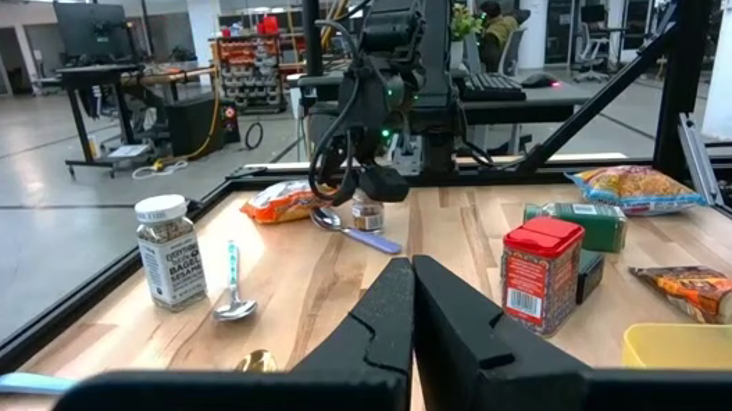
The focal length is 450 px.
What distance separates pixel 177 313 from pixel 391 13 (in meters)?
0.416

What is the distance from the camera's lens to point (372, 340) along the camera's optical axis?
0.066 metres

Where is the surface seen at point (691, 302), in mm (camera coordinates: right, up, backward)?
(272, -81, -373)

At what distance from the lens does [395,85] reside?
0.521m

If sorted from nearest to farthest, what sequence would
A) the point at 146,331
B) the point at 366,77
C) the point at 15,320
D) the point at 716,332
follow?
1. the point at 716,332
2. the point at 146,331
3. the point at 366,77
4. the point at 15,320

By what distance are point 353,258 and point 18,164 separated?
18.173 feet

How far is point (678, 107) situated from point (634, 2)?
15.295ft

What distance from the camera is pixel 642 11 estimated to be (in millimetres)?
4369

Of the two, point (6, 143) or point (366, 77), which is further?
point (6, 143)

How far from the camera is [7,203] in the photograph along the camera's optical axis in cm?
356.4

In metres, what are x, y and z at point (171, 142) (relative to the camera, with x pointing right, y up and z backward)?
(-1.898, 0.619, -4.369)

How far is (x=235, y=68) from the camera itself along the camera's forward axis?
490.4 centimetres

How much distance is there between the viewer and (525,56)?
14.872 ft

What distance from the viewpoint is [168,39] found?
194.82 inches

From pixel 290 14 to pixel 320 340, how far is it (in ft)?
15.706

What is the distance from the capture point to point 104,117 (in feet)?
16.417

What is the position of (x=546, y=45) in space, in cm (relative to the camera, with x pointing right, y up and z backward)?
(183.6, 163.5, -451.5)

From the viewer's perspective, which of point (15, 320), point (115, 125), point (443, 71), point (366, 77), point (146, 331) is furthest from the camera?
point (115, 125)

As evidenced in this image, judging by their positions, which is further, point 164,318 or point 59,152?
point 59,152

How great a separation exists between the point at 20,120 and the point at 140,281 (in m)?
6.381

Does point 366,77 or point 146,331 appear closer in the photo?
point 146,331

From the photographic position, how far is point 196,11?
483.1 cm

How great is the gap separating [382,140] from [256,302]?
26.1 centimetres
